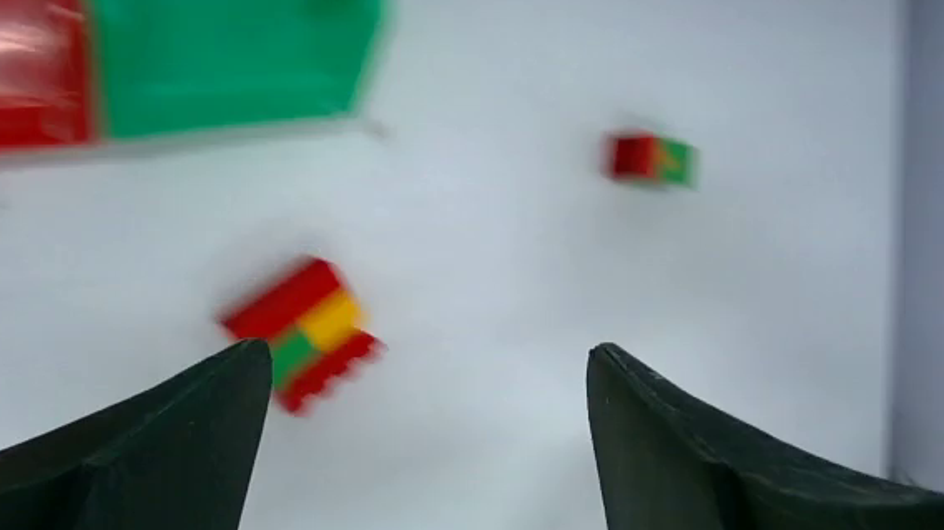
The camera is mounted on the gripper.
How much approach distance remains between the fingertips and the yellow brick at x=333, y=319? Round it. About 5 inches.
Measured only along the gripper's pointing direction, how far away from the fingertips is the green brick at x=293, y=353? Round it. About 4 inches.
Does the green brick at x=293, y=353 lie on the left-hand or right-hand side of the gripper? Left.
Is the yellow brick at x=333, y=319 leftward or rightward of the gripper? Left.
